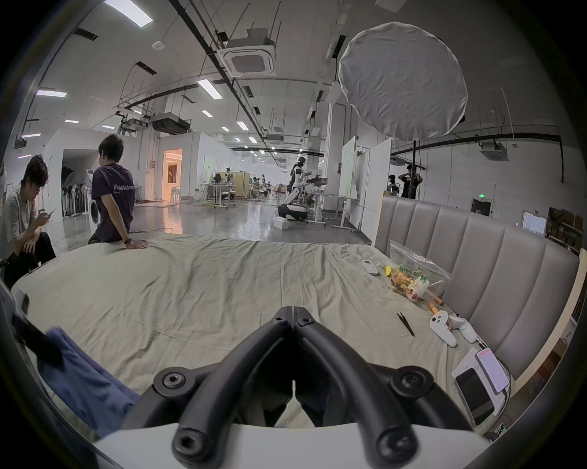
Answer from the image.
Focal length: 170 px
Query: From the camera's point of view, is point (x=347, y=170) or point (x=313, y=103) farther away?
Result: point (x=313, y=103)
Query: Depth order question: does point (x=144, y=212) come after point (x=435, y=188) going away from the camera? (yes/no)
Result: no
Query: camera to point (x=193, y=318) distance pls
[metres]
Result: 0.37
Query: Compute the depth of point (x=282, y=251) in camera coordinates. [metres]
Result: 0.89
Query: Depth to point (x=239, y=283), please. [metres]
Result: 0.56
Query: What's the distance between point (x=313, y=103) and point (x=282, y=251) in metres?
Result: 6.87
